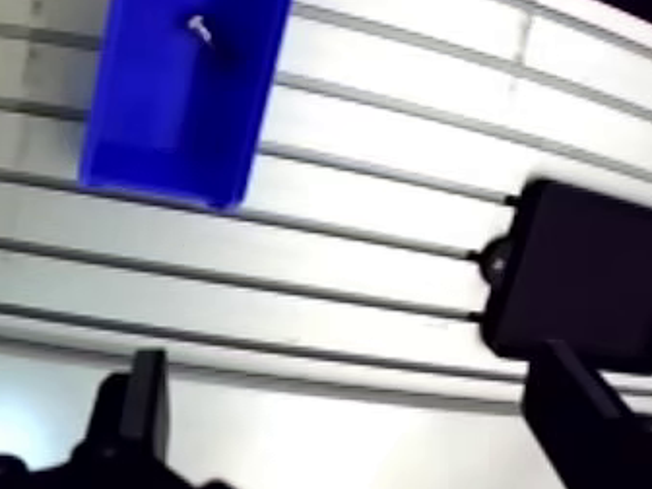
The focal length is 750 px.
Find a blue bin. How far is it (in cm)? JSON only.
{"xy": [156, 134], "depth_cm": 50.0}
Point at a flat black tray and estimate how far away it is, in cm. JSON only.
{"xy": [592, 274], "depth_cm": 57.3}
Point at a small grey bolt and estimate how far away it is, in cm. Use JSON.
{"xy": [202, 33], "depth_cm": 47.0}
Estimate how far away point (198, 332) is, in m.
0.559
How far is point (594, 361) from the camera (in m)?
0.604
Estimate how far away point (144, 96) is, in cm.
48.9
